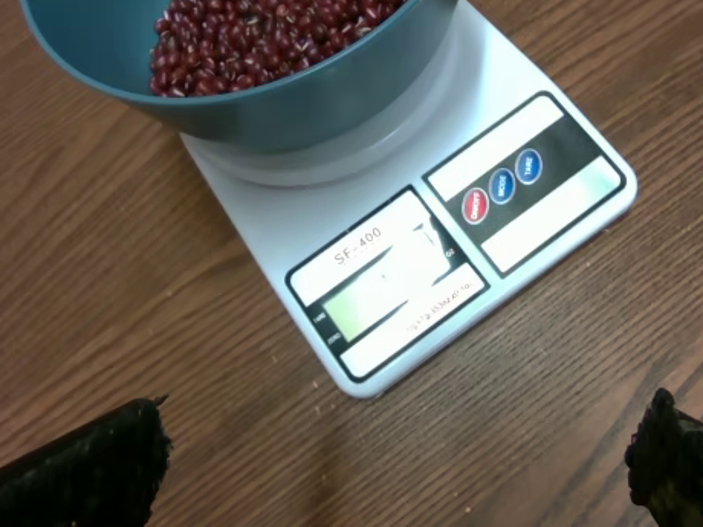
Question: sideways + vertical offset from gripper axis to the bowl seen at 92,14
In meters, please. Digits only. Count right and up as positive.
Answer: [-0.128, 0.072]

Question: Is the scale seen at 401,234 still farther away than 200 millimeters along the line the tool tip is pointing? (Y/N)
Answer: N

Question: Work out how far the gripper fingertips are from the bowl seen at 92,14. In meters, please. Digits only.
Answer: 0.210

